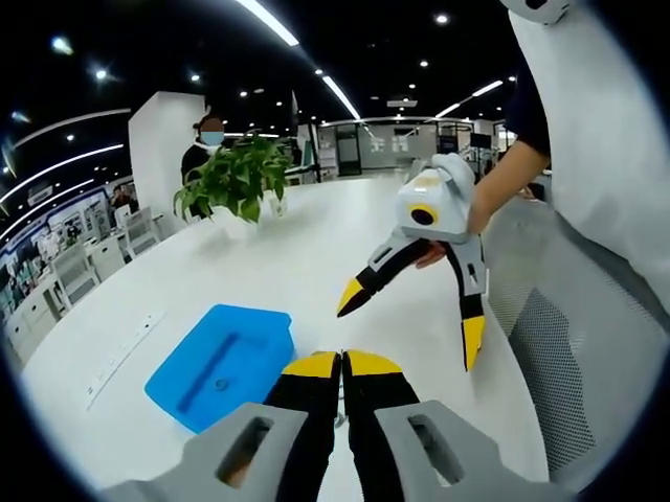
What's the z-distance of point (381, 134) from the camera? Round it.
Approx. 501 cm.
Depth reading at point (262, 417)? Round it.
Approx. 5 cm.
I need to know: is point (164, 156) nearer the camera than point (235, 243) is? Write 1 for yes and 0 for no.
0
Say which is nearer to the lens: point (194, 88) or point (441, 357).
Point (441, 357).
Distance of point (325, 284) from the lens? Round it.
Approx. 39 cm.
Estimate the distance that separates point (325, 284) and point (441, 357). Round it.
Approx. 23 cm.
